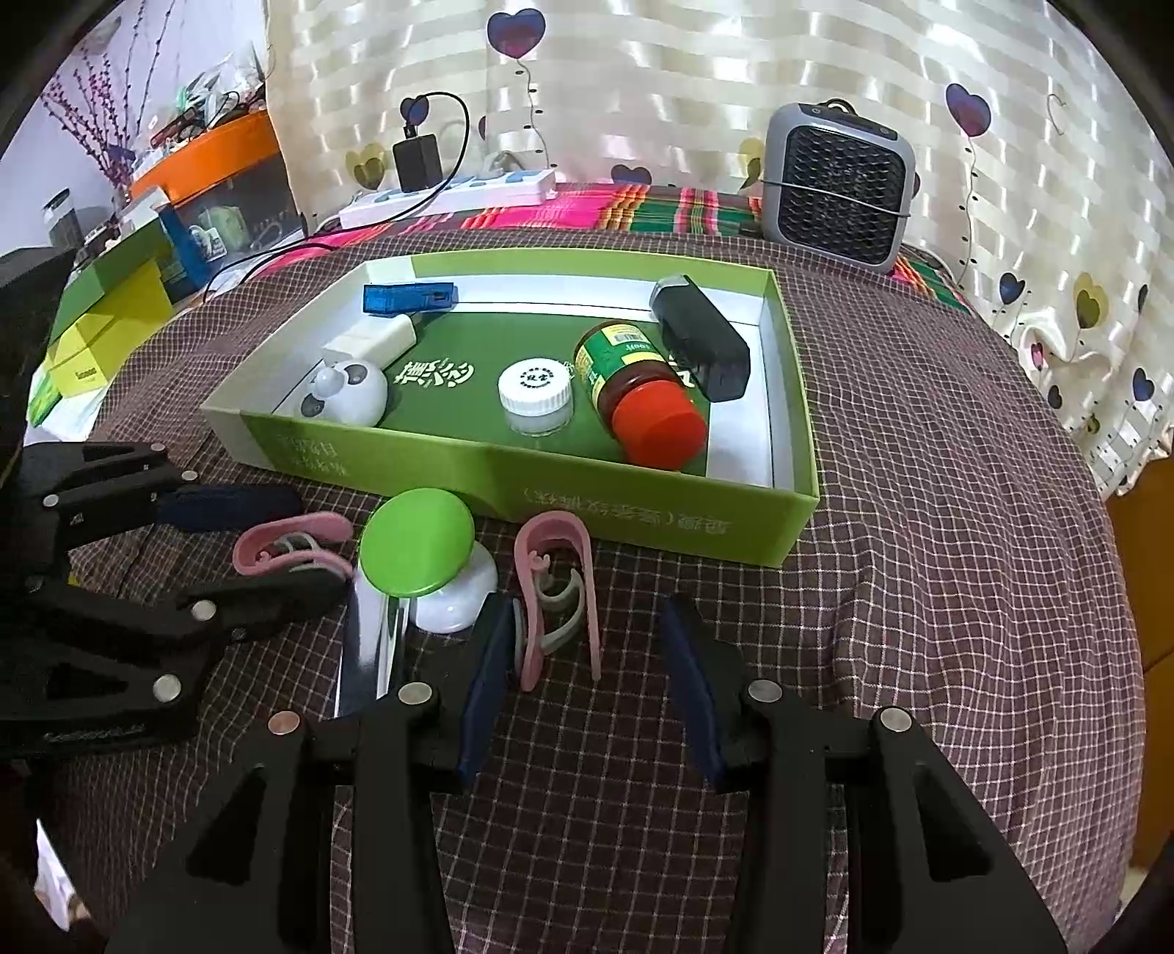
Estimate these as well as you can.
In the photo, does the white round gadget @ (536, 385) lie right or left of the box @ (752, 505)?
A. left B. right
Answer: A
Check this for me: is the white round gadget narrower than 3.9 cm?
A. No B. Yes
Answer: B
